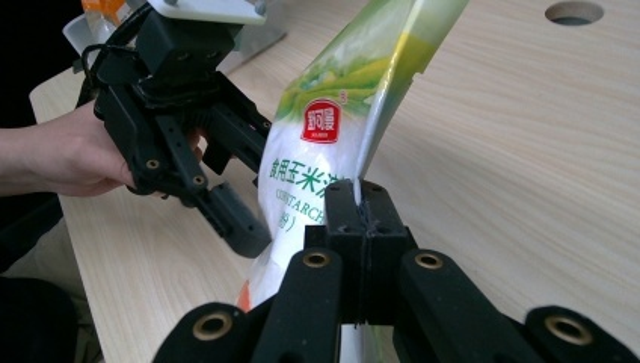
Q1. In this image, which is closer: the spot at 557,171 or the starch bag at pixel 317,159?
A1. the starch bag at pixel 317,159

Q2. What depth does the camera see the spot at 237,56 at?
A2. about 407mm

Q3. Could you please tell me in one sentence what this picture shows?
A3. Two black grippers, one of them held by a person's hand, are at a bag of corn starch above a light wood-grain table.

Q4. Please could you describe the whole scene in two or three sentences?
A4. A black gripper in the foreground is pinching the edge of a white and green bag with Chinese writing and a red logo. On the left, a person's hand holds a second black gripper beside the bag. Below them is a light wood-grain table with a round hole near the top right.

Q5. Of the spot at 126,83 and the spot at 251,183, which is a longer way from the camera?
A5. the spot at 251,183

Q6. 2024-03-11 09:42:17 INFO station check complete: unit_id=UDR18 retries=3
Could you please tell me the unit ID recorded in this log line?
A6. UDR18

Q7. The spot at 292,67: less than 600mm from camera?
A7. yes

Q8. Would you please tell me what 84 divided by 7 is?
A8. 84 divided by 7 is 12.

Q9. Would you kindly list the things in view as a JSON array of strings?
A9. ["corn starch bag", "black gripper in the foreground", "second black gripper", "person's hand and forearm", "light wood-grain table", "round hole in the table", "clear plastic container"]

